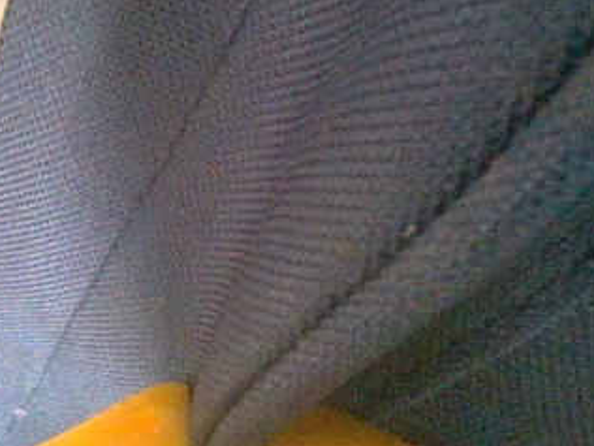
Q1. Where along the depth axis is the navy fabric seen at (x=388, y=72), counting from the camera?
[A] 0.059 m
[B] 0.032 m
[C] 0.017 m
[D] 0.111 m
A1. A

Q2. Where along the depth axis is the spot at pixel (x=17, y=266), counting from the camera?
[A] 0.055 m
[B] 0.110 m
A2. B

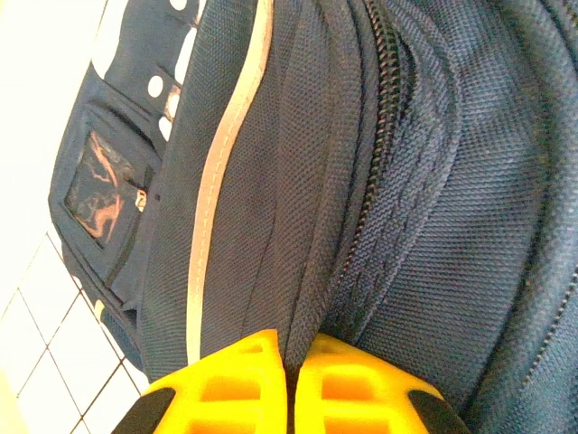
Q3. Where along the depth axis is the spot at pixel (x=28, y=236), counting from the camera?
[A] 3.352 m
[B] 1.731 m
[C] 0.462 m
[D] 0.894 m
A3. C

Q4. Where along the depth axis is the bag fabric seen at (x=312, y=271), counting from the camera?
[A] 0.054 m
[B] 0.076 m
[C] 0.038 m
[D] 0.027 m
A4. B

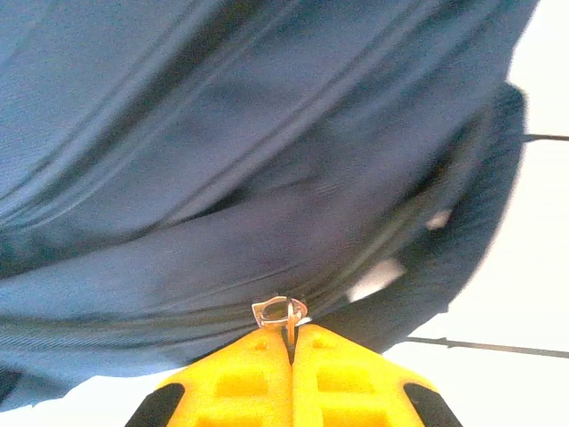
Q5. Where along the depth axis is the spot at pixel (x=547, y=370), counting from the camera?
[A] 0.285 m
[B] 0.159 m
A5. B

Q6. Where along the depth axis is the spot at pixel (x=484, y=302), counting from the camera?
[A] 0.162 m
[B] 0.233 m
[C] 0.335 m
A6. A

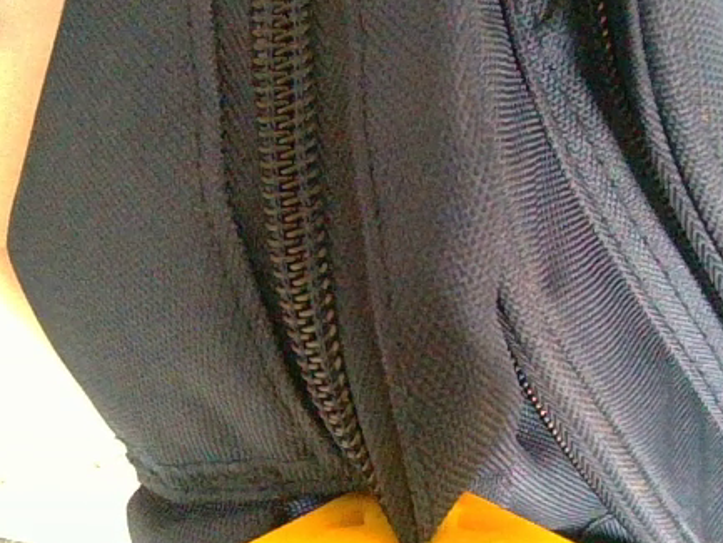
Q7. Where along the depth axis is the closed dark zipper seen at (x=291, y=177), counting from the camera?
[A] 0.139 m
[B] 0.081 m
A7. B

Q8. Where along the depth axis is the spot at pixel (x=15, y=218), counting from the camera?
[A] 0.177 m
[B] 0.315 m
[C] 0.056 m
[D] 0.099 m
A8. D

